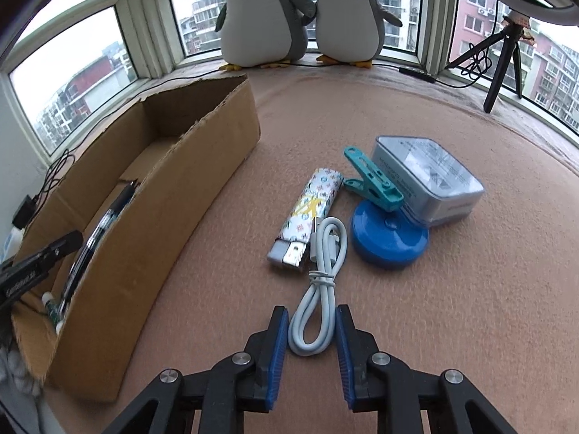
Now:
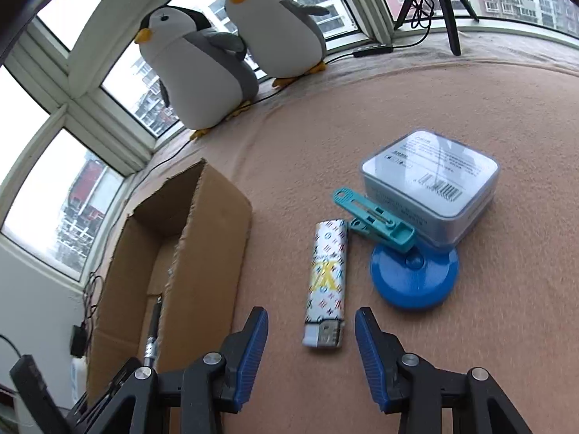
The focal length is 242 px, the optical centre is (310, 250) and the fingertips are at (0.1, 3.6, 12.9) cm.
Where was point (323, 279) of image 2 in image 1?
[307, 209]
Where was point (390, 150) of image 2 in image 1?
[403, 139]
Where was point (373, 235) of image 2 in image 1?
[365, 190]
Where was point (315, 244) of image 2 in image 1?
[309, 182]
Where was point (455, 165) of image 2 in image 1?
[450, 171]
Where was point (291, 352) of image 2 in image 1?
[248, 265]
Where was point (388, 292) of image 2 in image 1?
[361, 237]
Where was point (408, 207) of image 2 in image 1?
[404, 179]
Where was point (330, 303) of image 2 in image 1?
[307, 230]
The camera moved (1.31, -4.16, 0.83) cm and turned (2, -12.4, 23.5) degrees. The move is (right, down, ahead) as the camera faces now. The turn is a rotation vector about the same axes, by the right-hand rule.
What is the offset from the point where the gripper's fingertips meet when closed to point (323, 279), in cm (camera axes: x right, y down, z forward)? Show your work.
In image 1: (307, 209)
Lens distortion: small
With the camera's turn undone = (307, 209) rotated by (-2, 12.4, -23.5) degrees = (344, 211)
Disparity in y = 211 − 279 = -68 px
Pixels from centre = 211 − 250 = -39 px
Depth = (focal length × move down − pixels from centre × move ahead) / disparity = (242 × (-4.16) − (-39) × 0.83) / (-68) = (-1006.72 − (-32.37)) / (-68) = -974.35 / (-68) = 14.3 cm
Right of the camera = (x − centre x) × depth / focal length = (323 − 310) × 14.3 / 242 = 0.8 cm
Down from the camera = (y − centre y) × depth / focal length = (279 − 250) × 14.3 / 242 = 1.7 cm
Offset = (right, down, depth) − fingertips = (0.8, 1.7, 14.3) − (0.1, 3.6, 12.9) = (0.7, -1.9, 1.4) cm
Is that point where the fingertips would close? no
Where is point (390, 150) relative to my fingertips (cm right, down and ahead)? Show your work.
In image 1: (403, 139)
Lens distortion: too large to triangulate
Depth by eye ≈ 13.6 cm
Right of the camera ≈ 5.0 cm
Down from the camera ≈ -6.2 cm
Offset = (right, down, depth) − fingertips = (5.0, -6.2, 13.6) − (0.1, 3.6, 12.9) = (4.9, -9.8, 0.7) cm
Is that point where the fingertips would close? no
